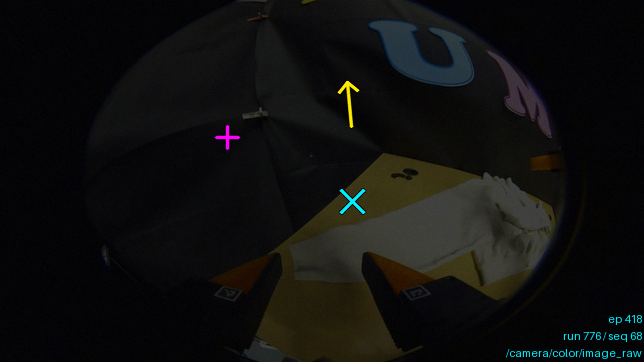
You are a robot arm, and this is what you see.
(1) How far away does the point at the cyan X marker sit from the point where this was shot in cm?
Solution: 38.6 cm or so.
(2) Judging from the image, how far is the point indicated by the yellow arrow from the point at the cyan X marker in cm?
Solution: They're about 45.4 cm apart.
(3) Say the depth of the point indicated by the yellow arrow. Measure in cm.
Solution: Somewhere near 44.7 cm.
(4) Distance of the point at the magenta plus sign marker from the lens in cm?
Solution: Approximately 44.8 cm.
